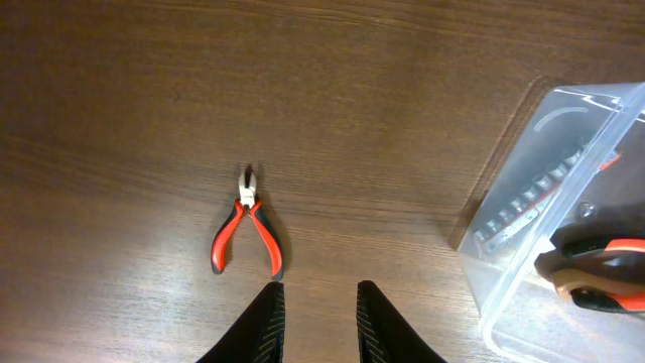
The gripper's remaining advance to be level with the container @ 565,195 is 8.4 cm.
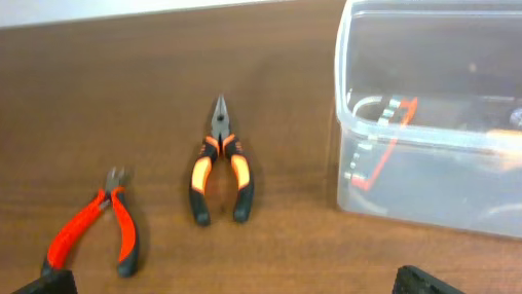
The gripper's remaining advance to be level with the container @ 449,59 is 25.9 cm.
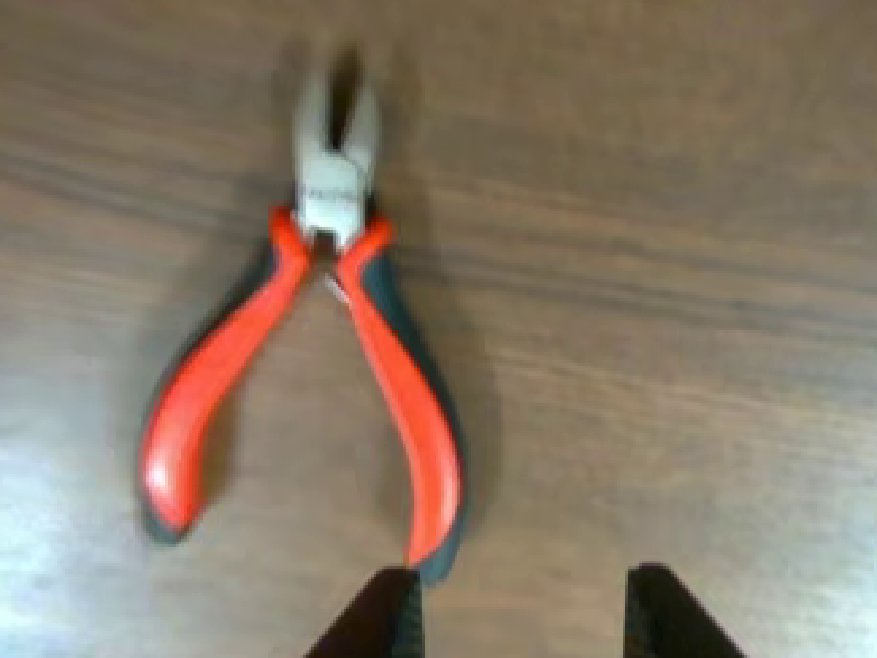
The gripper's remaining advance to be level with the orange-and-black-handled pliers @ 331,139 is 10.0 cm.
